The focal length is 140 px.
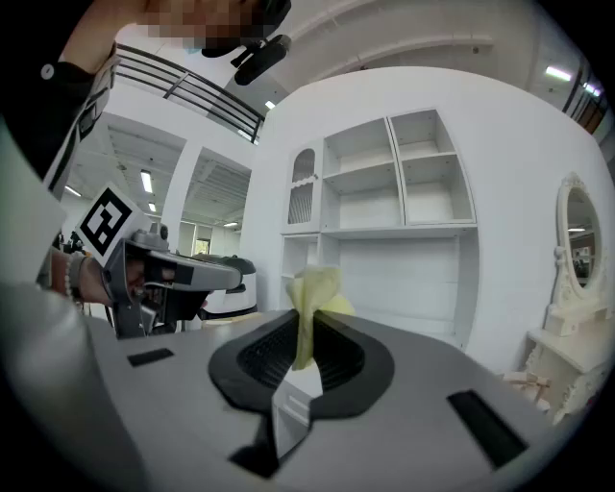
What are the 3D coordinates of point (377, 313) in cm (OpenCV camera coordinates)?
(40.2, 42.4, 74.2)

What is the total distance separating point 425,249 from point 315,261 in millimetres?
704

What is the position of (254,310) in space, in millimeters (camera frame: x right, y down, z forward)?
(-464, 605, 1135)

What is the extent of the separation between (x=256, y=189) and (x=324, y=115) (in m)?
1.18

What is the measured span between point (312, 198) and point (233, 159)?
1.62m

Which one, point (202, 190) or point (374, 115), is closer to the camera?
point (374, 115)

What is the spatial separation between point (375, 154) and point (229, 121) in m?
2.32

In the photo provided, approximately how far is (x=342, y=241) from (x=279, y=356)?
35.41 inches

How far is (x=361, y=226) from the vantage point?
0.87 meters

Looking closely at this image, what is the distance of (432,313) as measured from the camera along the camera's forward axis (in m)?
0.57

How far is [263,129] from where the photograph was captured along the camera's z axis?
2002 millimetres

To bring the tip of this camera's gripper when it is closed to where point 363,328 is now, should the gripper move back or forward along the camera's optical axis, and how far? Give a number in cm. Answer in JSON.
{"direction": "back", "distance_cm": 3.2}

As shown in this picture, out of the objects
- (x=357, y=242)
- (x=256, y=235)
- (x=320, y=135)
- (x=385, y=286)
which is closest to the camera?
(x=385, y=286)

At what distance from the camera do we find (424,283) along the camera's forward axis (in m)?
0.62

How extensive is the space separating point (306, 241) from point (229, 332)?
96.7 cm

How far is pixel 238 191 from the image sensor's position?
120.99 inches

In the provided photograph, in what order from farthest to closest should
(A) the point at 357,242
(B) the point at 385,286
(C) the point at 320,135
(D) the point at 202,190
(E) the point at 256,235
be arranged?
(D) the point at 202,190 → (E) the point at 256,235 → (C) the point at 320,135 → (A) the point at 357,242 → (B) the point at 385,286

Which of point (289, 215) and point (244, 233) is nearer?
point (289, 215)

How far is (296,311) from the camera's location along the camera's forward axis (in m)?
0.10

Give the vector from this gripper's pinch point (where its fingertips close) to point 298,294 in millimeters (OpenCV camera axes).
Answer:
(0, -13, -3)

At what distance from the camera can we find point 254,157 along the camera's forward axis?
6.438 feet

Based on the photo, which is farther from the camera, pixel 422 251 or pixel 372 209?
pixel 372 209

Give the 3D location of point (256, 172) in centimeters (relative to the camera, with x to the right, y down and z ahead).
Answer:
(-72.6, -95.8, 185.4)

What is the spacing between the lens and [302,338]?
0.10m

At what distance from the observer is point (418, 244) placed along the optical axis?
673 mm

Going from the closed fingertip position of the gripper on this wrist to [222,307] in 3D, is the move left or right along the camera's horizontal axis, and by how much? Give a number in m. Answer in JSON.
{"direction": "left", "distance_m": 0.612}

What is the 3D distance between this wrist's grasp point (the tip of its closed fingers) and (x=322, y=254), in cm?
66.3
